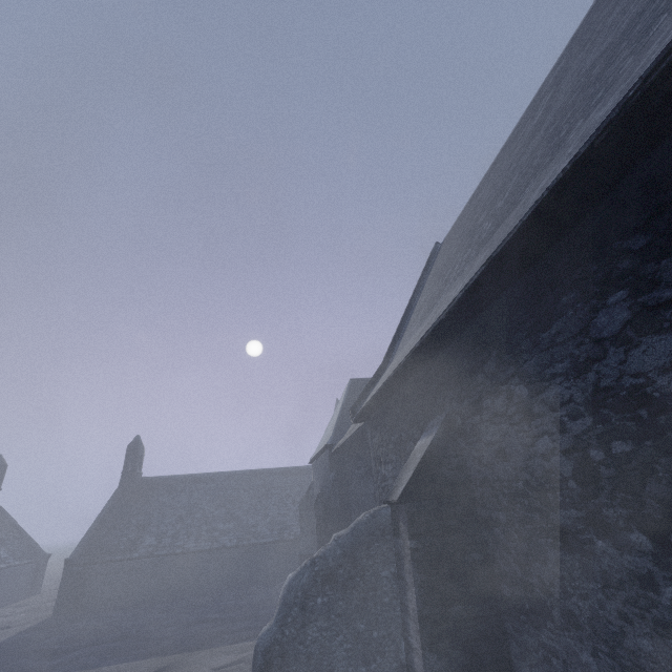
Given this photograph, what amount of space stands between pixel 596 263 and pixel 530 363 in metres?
1.17

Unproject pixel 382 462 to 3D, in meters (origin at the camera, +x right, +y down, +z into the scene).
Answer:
(1.15, 3.10, 8.24)

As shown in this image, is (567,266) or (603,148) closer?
(603,148)

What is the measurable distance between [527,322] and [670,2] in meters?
3.18

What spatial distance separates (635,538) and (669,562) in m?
0.22

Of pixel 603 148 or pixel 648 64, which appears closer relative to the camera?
pixel 648 64

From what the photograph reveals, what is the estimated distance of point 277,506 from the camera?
99.7ft

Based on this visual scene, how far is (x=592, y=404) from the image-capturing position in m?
2.88

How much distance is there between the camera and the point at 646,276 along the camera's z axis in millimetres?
2469

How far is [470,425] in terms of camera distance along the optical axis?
4.62 m

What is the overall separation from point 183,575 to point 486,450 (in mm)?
29607

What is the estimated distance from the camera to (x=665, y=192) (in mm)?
2350

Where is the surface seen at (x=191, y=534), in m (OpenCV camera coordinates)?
(-11.61, 16.01, 27.03)

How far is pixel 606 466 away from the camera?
276cm

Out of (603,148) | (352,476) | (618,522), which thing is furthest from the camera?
(352,476)

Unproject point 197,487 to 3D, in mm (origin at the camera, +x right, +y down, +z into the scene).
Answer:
(-13214, 14521, 32156)

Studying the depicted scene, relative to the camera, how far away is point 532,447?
3533 millimetres

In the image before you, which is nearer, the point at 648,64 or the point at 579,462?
the point at 648,64

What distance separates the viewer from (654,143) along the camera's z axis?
2414 mm

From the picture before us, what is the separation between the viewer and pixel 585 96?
4.27 m

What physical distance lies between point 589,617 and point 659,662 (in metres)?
0.55

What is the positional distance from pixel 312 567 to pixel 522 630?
4409mm

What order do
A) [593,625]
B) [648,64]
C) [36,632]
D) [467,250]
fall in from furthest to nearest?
1. [36,632]
2. [467,250]
3. [593,625]
4. [648,64]
